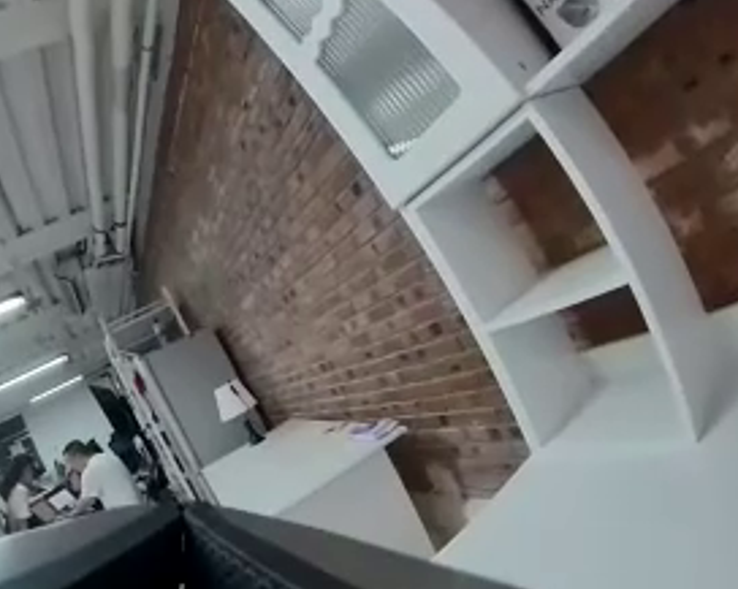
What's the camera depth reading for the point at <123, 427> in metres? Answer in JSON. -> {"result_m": 3.44}
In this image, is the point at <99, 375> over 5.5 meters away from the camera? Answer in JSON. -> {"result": false}
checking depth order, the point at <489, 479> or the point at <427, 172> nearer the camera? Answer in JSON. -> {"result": "point at <427, 172>"}
